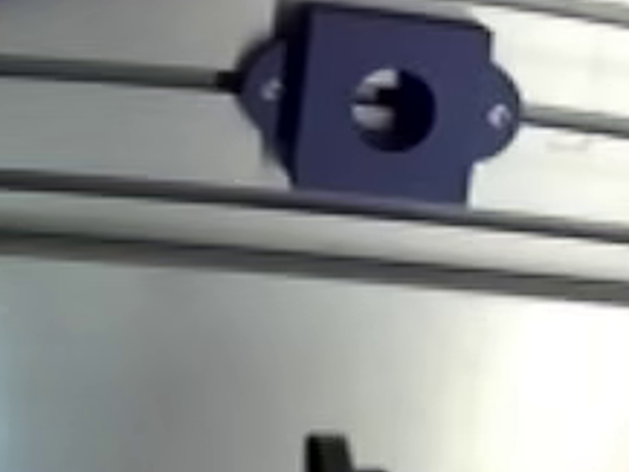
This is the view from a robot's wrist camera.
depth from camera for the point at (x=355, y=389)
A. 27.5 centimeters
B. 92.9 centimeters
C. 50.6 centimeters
C. 50.6 centimeters

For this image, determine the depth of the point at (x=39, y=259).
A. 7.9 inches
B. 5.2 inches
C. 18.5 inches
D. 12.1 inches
C. 18.5 inches

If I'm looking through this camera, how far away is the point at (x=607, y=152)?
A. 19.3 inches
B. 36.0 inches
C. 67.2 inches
A. 19.3 inches

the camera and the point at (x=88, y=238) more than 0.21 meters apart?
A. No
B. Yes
B. Yes

